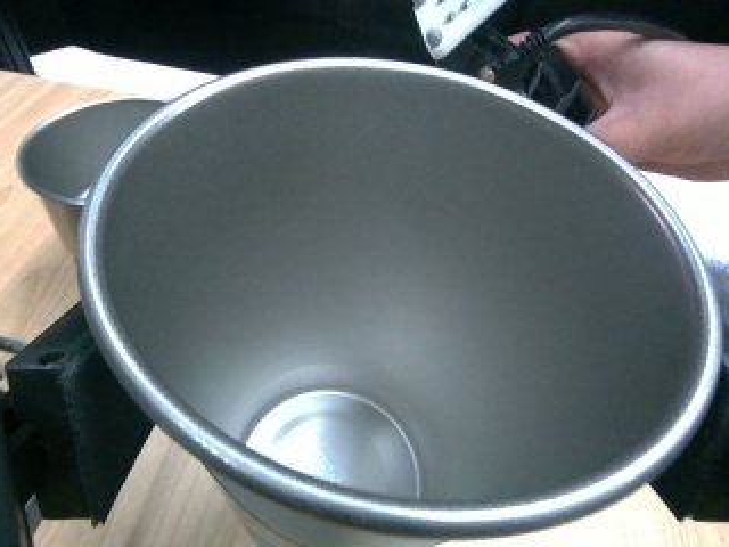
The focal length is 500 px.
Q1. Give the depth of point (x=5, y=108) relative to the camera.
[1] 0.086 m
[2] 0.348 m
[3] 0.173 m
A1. 2

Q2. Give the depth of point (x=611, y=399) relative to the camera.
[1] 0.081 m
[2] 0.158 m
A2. 1

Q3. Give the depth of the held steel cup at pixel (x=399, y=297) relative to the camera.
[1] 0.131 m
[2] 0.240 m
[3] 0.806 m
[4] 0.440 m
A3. 1

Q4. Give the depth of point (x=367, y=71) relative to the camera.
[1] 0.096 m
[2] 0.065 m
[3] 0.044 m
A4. 1

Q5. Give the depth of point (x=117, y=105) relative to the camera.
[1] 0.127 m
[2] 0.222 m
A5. 2

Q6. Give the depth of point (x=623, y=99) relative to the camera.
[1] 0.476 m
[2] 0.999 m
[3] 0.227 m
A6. 3

